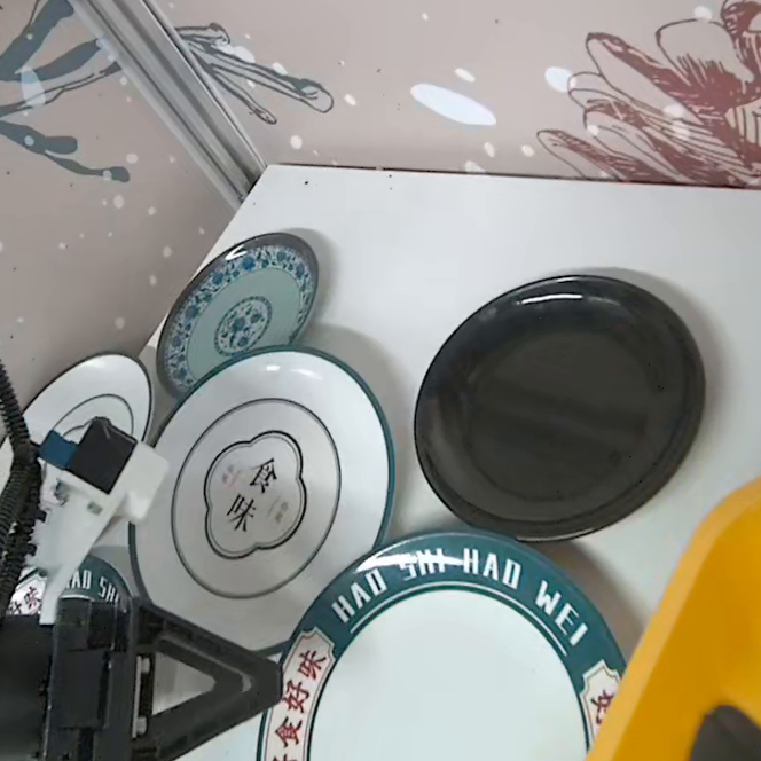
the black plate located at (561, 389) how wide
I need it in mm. 150 millimeters.
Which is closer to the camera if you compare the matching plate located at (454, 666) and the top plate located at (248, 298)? The matching plate.
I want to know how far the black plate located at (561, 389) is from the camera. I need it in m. 0.423 meters.
